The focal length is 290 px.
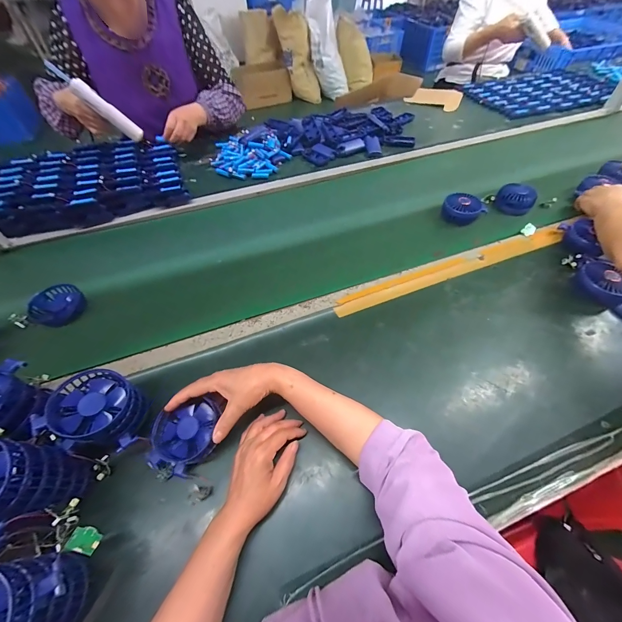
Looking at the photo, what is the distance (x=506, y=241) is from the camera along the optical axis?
0.650 meters

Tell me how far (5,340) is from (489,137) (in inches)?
52.16

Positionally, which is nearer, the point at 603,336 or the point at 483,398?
the point at 483,398

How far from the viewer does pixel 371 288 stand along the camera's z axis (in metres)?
0.595

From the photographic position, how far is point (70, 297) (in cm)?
58.4

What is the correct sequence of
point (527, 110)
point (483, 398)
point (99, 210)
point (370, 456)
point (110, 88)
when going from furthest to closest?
point (527, 110) > point (110, 88) > point (99, 210) > point (483, 398) > point (370, 456)

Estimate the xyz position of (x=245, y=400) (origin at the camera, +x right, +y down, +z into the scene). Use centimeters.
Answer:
(-9.0, 12.3, 39.7)

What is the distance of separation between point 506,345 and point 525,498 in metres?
0.231

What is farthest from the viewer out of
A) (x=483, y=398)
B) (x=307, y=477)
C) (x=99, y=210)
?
(x=99, y=210)

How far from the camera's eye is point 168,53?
83.3 centimetres

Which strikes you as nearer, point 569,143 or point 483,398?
point 483,398

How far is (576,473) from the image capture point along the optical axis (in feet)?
1.339

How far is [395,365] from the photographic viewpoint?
0.515m

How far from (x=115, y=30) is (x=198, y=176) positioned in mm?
439

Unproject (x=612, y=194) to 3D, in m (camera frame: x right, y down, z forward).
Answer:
(0.608, -0.235, 0.583)

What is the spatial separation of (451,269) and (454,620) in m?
0.564

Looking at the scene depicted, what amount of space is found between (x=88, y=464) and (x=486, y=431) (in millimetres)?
579

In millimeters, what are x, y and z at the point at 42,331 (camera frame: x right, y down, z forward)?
(-520, 39, 560)

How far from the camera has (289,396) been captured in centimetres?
40.7

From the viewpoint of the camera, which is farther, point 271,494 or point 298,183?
point 298,183

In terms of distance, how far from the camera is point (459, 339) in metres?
0.526

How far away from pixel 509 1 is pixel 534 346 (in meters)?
1.433

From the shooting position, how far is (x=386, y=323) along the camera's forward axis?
0.556 meters
